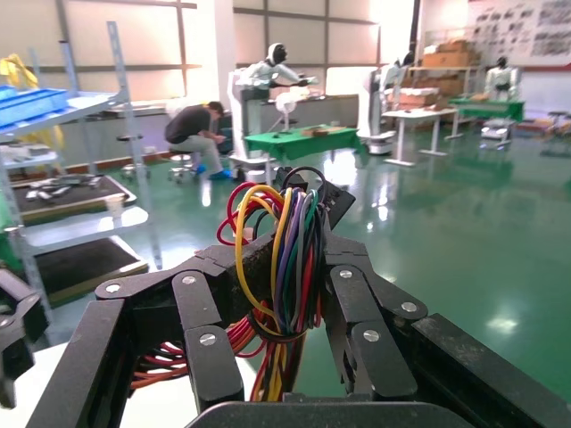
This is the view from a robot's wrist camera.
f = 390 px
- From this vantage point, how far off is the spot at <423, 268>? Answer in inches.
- 108.0 in.
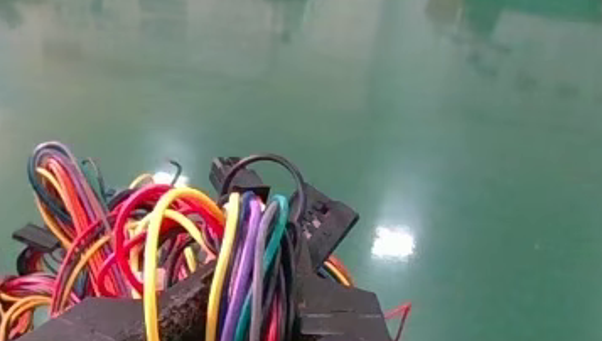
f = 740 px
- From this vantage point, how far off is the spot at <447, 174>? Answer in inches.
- 106.7 in.
